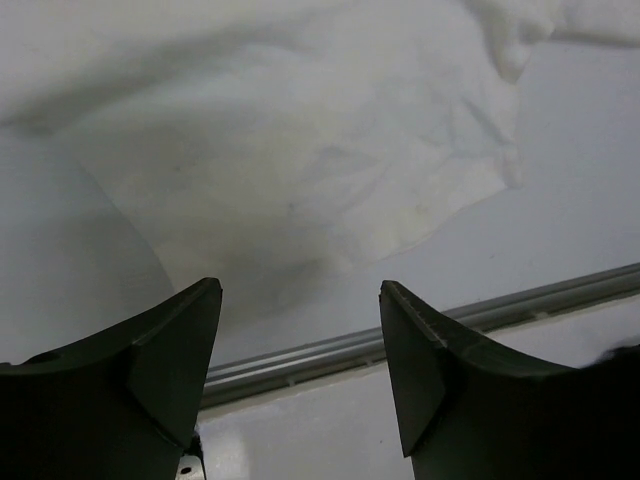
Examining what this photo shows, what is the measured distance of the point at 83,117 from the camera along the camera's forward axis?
0.434ft

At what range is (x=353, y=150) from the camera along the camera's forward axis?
174 mm

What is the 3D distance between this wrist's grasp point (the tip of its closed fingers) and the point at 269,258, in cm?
4.2

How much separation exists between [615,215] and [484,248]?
0.112m

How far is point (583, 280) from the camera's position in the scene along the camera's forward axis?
30.1cm

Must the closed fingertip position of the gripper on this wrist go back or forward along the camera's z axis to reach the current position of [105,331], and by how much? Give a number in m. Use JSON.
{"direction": "back", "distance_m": 0.055}

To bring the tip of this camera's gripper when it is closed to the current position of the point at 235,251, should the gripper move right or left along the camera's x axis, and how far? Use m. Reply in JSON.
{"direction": "left", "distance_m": 0.030}

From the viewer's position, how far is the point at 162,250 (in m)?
0.166

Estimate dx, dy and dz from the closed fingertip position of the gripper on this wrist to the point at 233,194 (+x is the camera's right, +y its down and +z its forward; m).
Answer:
(-0.028, -0.037, 0.016)

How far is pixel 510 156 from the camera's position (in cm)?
20.8

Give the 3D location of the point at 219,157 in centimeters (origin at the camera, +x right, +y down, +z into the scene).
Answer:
(-3.7, -3.4, 15.5)

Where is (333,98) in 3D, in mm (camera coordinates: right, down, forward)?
(9, -59, 159)

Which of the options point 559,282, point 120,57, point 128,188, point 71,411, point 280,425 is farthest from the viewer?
point 559,282

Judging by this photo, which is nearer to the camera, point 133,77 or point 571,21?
point 133,77

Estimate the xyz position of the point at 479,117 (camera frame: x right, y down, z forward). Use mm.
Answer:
(81, -61, 189)

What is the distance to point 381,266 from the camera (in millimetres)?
216

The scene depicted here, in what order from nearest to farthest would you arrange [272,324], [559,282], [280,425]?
[272,324] < [280,425] < [559,282]

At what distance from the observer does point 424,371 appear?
0.090 meters

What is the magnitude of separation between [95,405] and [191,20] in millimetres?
120

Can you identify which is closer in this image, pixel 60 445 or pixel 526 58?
pixel 60 445

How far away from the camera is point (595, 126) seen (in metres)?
0.219

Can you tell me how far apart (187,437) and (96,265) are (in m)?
0.083

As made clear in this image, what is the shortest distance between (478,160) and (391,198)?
5.2cm

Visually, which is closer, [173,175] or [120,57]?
[120,57]

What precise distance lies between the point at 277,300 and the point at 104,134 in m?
0.109

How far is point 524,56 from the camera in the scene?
0.591ft

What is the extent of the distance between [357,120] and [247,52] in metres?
0.053
